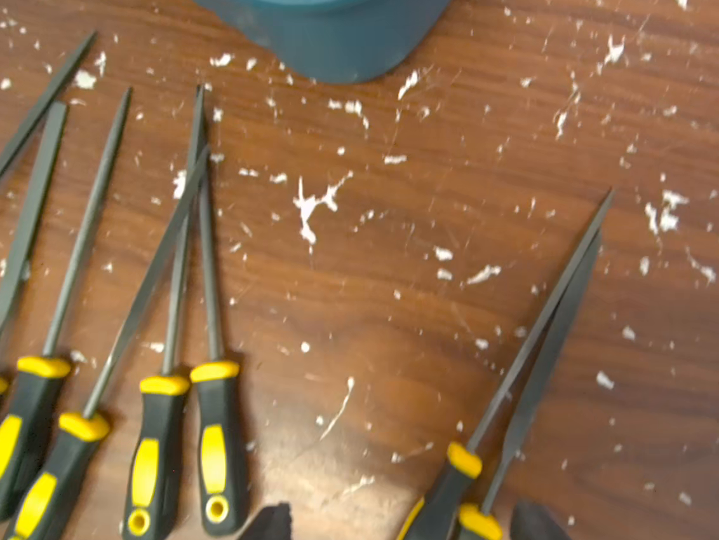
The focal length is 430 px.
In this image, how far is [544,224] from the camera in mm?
181

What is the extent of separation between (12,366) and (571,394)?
0.801ft

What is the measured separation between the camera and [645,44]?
7.39 inches

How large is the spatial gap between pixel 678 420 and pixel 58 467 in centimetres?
25.0

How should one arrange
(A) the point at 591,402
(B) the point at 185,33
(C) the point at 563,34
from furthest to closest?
(B) the point at 185,33, (C) the point at 563,34, (A) the point at 591,402

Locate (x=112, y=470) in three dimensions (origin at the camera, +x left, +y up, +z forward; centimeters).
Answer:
(10.6, -8.1, 18.6)

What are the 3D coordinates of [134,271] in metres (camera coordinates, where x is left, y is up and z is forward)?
(0.101, -0.001, 0.197)

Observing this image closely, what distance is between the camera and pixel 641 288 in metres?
0.17

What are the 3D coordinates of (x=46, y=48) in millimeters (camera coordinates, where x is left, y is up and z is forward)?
(153, 101, 219)

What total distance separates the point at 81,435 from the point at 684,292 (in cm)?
25.4

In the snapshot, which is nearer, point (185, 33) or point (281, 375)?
point (281, 375)

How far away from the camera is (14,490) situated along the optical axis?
0.575 ft

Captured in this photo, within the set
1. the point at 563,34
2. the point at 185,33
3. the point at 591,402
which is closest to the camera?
the point at 591,402

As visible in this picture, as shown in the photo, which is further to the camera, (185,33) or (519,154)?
(185,33)

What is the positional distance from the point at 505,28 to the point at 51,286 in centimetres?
23.3

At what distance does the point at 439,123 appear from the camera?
19.2cm

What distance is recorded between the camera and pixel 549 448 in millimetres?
168

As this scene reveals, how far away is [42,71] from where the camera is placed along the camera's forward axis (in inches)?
8.57

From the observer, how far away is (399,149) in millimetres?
192

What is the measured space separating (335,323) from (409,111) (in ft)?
0.31

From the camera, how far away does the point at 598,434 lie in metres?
0.17

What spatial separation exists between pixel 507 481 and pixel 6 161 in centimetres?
25.9
